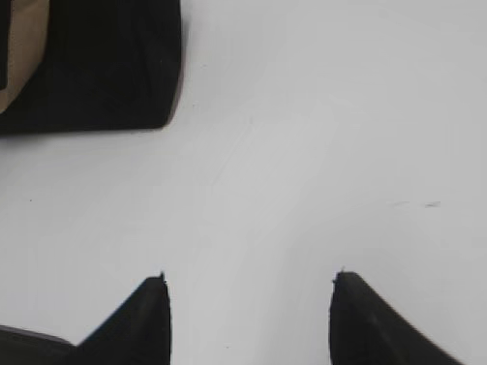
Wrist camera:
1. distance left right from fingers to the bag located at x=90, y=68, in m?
0.114 m to the left
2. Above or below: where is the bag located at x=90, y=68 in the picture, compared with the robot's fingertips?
above
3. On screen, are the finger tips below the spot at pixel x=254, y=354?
no
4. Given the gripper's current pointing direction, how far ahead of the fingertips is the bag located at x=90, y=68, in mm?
269 mm
